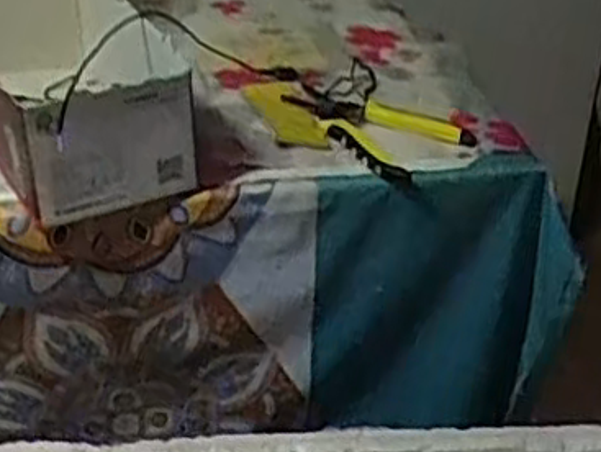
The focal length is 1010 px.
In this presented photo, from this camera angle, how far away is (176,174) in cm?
74.3

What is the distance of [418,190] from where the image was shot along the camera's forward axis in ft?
2.637

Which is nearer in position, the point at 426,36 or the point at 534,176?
the point at 534,176

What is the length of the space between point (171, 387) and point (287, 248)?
161 mm

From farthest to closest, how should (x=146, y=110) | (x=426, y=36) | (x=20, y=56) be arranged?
(x=426, y=36) → (x=20, y=56) → (x=146, y=110)

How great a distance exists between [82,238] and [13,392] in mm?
159

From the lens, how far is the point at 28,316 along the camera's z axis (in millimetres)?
782

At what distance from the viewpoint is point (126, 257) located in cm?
76.9

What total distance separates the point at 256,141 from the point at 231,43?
7.89 inches

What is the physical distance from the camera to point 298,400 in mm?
873

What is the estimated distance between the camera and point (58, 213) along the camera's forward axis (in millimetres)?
715

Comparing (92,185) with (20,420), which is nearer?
(92,185)

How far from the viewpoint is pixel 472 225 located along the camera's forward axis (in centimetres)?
83.0

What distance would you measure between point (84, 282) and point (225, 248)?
108mm

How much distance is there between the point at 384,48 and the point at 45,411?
0.463 meters

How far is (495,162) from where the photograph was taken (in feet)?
2.696

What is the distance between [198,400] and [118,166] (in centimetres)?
23.6

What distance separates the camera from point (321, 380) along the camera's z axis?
0.872 m

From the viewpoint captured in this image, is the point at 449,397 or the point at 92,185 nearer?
the point at 92,185

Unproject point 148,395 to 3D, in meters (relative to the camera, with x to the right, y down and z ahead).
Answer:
(-0.127, 0.141, 0.846)

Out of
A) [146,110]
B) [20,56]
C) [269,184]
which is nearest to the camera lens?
[146,110]

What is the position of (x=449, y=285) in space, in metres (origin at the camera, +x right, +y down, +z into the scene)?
(0.125, 0.050, 0.846)

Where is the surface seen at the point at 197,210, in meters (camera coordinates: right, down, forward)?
(-0.076, -0.011, 0.762)
